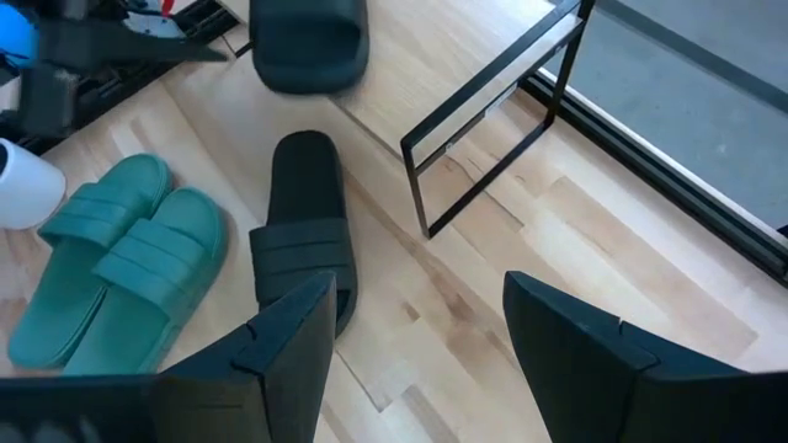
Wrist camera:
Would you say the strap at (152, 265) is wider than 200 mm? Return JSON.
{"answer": false}
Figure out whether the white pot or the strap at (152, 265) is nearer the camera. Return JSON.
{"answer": "strap"}
